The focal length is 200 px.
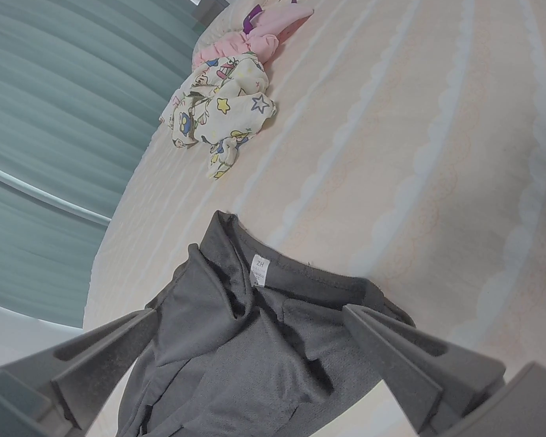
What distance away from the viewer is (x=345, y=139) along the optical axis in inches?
6.88

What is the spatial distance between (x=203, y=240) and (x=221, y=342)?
11.7 cm

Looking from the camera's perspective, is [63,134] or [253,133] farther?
[63,134]

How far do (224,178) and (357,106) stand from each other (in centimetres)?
19.1

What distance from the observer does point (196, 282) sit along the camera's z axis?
0.683 ft

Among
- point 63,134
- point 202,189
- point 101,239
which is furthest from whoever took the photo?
point 101,239

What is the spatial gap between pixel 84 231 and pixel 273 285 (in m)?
1.92

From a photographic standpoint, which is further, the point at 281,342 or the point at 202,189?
the point at 202,189

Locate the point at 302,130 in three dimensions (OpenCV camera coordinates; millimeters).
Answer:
(34, -96, 214)

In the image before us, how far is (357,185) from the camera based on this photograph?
15.5 centimetres

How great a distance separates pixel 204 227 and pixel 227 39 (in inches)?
15.04

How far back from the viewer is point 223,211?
257 mm

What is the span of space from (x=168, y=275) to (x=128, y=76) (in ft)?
5.00

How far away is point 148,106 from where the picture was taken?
46.83 inches

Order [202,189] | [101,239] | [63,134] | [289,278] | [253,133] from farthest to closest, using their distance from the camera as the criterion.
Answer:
1. [101,239]
2. [63,134]
3. [202,189]
4. [253,133]
5. [289,278]

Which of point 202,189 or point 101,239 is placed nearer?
point 202,189

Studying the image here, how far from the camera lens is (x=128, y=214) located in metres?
0.71

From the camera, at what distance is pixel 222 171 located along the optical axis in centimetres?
28.1

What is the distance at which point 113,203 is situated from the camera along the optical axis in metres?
1.34

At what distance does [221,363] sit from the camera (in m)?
0.15

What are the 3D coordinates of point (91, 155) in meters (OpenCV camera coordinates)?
(-1.307, -0.456, 1.086)

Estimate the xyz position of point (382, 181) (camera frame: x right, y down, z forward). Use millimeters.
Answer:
(81, -26, 142)

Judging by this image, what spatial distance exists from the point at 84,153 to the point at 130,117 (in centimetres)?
43.5
